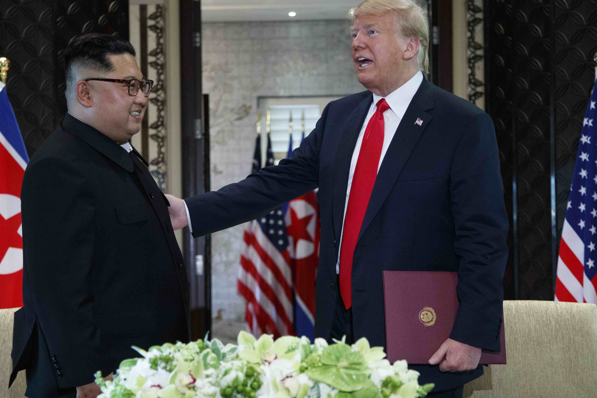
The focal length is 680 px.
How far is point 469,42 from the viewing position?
4.05 meters

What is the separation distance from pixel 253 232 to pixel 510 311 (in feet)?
13.9

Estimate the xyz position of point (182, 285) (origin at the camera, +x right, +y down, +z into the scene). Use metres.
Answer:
(-0.31, 0.23, 1.83)

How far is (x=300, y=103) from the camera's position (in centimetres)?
778

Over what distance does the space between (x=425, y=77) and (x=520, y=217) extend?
110cm

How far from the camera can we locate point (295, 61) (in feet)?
25.6

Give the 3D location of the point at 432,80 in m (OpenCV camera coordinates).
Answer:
(0.83, -0.74, 4.26)

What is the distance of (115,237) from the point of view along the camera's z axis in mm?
1706

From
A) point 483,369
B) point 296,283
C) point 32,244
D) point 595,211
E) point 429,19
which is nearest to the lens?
point 32,244

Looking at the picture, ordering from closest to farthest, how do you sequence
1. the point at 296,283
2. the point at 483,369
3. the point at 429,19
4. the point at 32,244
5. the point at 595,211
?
the point at 32,244 < the point at 483,369 < the point at 595,211 < the point at 429,19 < the point at 296,283

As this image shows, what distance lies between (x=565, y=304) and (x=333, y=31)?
20.3ft

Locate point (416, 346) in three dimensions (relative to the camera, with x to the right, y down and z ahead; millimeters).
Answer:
(288, 360, 1658)

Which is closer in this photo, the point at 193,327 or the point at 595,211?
the point at 595,211

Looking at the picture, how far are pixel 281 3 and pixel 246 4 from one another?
37 centimetres

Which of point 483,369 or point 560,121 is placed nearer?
point 483,369

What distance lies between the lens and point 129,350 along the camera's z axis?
168cm

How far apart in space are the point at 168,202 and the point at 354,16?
2.62 feet

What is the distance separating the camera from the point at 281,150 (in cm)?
788

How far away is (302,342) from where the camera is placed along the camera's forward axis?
1.08m

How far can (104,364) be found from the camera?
1.62m

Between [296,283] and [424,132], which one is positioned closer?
[424,132]

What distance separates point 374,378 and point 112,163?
105 centimetres

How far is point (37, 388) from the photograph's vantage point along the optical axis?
1665mm
